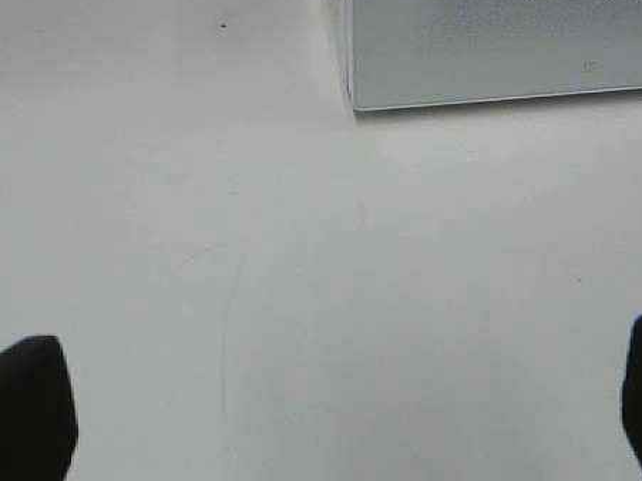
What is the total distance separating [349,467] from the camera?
1.204 feet

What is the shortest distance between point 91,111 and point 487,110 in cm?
31.1

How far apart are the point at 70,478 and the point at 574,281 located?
0.307m

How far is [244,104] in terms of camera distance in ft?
1.836

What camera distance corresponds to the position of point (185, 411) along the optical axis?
393 mm

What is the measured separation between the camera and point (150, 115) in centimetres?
55.7

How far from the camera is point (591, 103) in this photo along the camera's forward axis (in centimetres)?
53.6

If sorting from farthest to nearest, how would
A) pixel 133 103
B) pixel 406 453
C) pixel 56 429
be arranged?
1. pixel 133 103
2. pixel 406 453
3. pixel 56 429

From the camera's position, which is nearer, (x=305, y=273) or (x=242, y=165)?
(x=305, y=273)

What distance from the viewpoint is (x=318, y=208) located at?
48.4cm

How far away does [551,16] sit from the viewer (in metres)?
0.470

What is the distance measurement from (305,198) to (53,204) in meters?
0.176

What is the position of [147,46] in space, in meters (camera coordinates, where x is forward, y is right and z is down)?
(0.618, -0.151, -0.170)

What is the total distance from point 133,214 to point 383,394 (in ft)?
0.714

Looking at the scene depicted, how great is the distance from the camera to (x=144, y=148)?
0.533m

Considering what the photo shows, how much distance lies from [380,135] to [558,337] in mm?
204

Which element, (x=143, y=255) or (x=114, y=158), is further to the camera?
(x=114, y=158)

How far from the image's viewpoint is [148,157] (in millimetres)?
527

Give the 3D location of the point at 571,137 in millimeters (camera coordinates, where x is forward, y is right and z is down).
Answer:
(513, 186, -77)

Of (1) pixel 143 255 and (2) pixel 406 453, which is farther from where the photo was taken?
(1) pixel 143 255

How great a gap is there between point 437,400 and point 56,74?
0.421 metres

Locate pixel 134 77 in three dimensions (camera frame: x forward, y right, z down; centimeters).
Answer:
(59.0, -15.5, -13.6)

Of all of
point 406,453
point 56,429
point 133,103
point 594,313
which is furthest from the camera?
point 133,103
